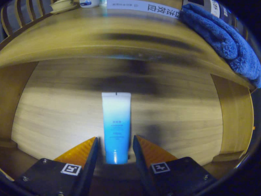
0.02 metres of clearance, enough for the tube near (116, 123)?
no
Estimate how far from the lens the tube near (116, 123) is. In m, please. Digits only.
0.144
